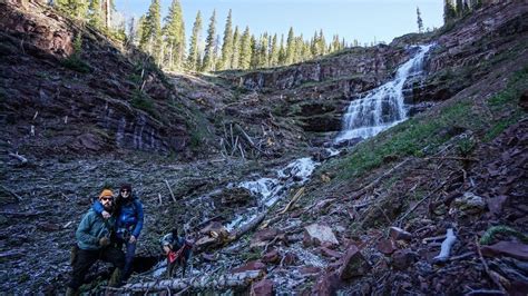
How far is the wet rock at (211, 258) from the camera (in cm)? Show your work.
Edge pixels: (200, 255), (219, 256)
True size ≈ 40.0 cm
Size in pixels = √((219 - 200)² + (256 - 255)²) = 19 px
Focal length ≈ 320 px
Distance = focal length × true size / size in pixels = 320 × 40.0 / 19 = 673.7 cm
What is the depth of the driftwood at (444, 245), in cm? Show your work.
Edge pixels: (452, 228), (437, 261)
True size ≈ 38.7 cm
Size in pixels = √((452 - 437)² + (261 - 228)²) = 36 px
Distance = focal length × true size / size in pixels = 320 × 38.7 / 36 = 344.0 cm
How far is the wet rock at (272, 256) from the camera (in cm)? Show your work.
Edge pixels: (262, 257), (280, 257)
True size ≈ 30.9 cm
Size in pixels = 280 - 262 = 18 px
Distance = focal length × true size / size in pixels = 320 × 30.9 / 18 = 549.3 cm
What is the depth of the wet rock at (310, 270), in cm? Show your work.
Edge pixels: (299, 270), (321, 268)
True size ≈ 32.4 cm
Size in pixels = √((321 - 299)² + (270 - 268)²) = 22 px
Distance = focal length × true size / size in pixels = 320 × 32.4 / 22 = 471.3 cm
